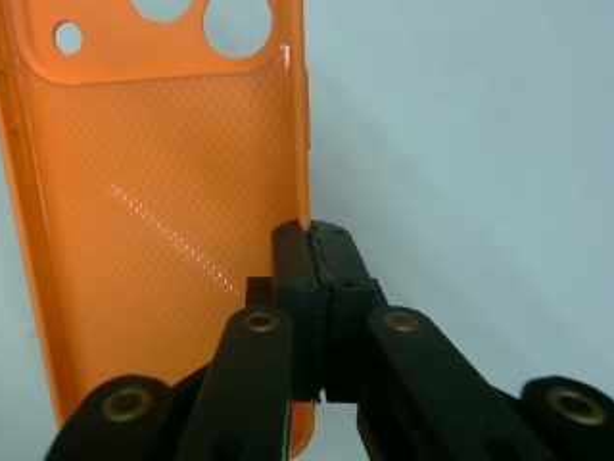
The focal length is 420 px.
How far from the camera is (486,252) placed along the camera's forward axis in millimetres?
204

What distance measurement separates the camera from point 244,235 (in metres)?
0.095

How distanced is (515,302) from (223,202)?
0.164 meters

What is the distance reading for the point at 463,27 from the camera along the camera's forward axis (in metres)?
0.226

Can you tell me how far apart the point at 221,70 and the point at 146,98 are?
0.67 inches

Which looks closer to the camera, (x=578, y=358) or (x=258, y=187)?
(x=258, y=187)

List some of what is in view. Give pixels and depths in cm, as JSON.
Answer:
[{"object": "orange phone case", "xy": [154, 193], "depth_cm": 9.1}]

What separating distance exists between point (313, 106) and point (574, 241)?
0.474ft

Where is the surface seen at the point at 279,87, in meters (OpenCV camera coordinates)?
(-0.006, -0.030, 0.088)

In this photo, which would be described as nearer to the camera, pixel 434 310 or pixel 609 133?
pixel 434 310

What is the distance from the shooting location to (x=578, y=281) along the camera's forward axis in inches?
8.35

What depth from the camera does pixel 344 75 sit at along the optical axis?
205 millimetres

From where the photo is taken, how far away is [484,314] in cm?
19.8

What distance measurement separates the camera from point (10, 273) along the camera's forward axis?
6.14 inches

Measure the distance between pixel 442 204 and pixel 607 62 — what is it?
0.437ft

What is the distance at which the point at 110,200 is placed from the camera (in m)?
0.092

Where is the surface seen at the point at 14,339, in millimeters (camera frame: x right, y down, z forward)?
(-114, 42, 152)

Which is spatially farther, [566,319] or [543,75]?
[543,75]
